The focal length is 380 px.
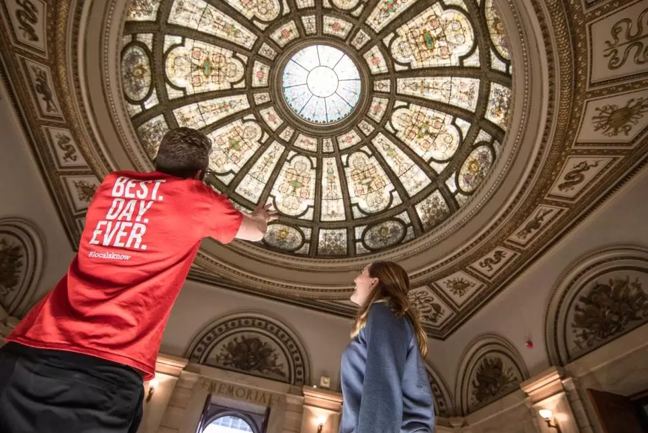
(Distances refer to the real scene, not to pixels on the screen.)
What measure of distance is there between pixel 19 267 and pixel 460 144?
1083 centimetres

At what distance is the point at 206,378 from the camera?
9.99 m

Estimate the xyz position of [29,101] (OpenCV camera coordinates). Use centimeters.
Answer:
(-544, -212, 713)

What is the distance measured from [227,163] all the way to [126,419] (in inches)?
415

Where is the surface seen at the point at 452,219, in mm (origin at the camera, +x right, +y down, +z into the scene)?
(3353, 74, 9840)

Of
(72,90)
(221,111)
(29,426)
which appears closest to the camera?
(29,426)

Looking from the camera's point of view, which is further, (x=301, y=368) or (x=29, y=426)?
(x=301, y=368)

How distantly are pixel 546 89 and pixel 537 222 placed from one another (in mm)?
3212

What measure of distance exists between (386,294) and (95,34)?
7723 millimetres

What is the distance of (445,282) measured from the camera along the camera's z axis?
10.6 meters

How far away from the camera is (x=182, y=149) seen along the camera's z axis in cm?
246

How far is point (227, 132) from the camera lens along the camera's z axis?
11.4m

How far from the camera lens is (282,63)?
10.7 metres

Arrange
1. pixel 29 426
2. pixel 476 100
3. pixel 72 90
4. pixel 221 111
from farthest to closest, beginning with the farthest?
1. pixel 221 111
2. pixel 476 100
3. pixel 72 90
4. pixel 29 426

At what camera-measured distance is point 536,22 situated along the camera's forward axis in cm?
621

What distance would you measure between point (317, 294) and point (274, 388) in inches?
110

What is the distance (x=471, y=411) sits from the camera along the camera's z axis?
10.6m

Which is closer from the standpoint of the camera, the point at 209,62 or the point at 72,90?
the point at 72,90

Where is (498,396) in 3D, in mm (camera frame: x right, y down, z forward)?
(4498, 4613, 9768)

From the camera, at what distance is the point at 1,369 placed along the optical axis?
1501 millimetres

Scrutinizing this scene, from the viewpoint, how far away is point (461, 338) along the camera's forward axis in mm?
11414

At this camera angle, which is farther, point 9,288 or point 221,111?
point 221,111

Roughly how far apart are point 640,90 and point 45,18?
33.0ft
